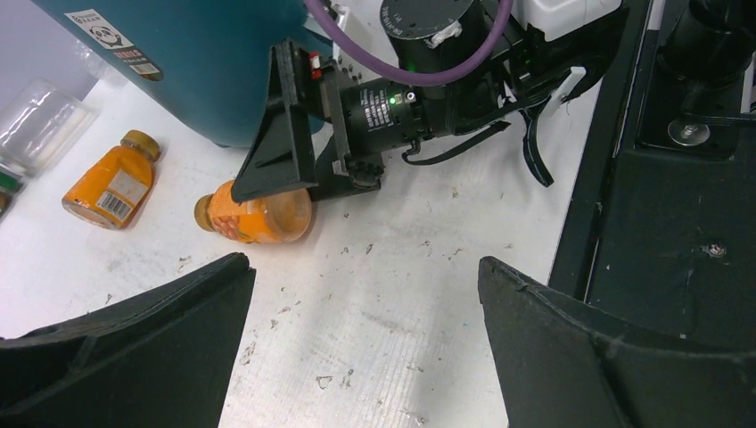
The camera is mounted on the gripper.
**Question:** If a curtain were drawn across the photo starting from the right edge, would the teal bin @ (187, 46) be hidden before the centre is?
[A] yes
[B] no
**Answer:** [B] no

**Question:** The teal bin @ (187, 46) lands on which side, left or right, if the image is flipped top-to-bottom?
[A] left
[B] right
**Answer:** [A] left

